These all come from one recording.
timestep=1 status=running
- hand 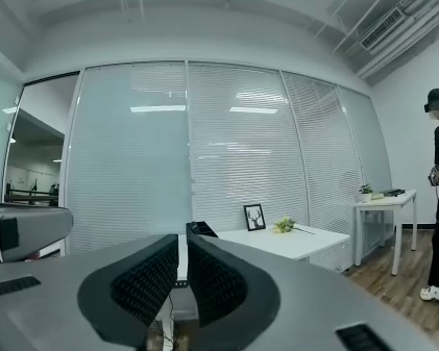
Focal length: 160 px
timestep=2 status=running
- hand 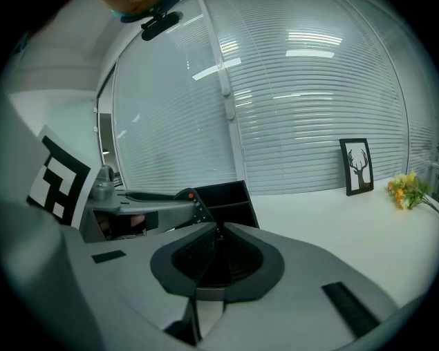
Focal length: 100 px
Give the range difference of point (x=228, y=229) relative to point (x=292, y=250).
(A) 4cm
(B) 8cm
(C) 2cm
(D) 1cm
(A) 4cm

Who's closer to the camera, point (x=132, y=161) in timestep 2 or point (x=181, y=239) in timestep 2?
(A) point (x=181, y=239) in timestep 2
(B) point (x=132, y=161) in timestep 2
(A) point (x=181, y=239) in timestep 2

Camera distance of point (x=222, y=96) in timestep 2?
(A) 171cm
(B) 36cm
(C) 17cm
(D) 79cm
(B) 36cm

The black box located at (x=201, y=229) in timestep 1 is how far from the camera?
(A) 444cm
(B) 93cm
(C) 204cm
(B) 93cm

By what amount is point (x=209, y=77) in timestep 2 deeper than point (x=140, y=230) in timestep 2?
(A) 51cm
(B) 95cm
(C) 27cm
(C) 27cm

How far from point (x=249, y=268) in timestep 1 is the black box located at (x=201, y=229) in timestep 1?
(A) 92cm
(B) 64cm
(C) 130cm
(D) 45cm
(A) 92cm

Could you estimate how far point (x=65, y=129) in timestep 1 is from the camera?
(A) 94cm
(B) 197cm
(A) 94cm

